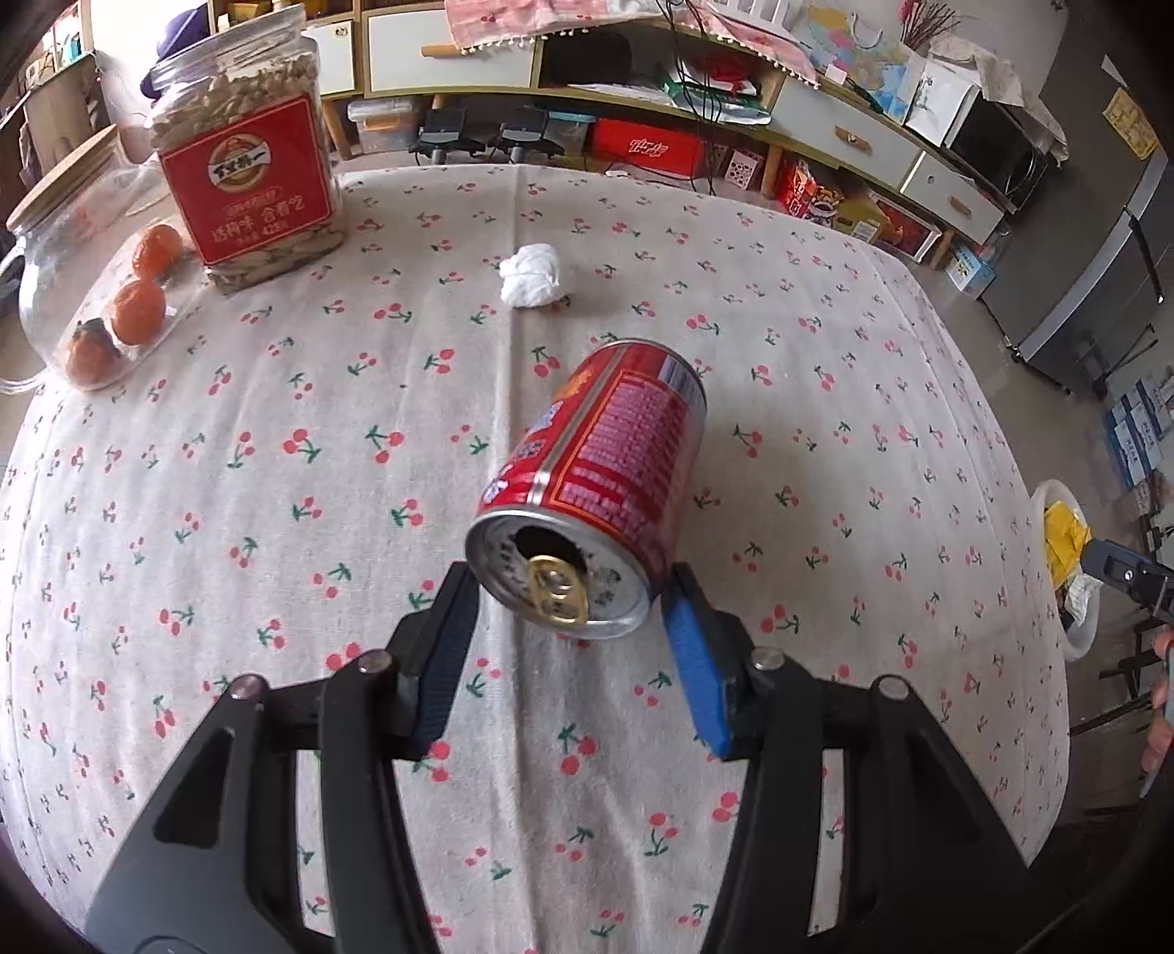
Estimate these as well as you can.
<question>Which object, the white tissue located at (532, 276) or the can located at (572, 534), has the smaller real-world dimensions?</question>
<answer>the white tissue</answer>
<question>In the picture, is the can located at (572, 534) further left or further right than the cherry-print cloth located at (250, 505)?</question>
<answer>right</answer>
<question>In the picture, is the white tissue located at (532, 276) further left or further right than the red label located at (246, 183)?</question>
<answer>right</answer>
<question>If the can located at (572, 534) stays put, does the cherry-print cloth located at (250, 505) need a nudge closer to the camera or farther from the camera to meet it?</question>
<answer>closer</answer>
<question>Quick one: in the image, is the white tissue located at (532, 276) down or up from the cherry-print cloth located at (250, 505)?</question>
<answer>up</answer>
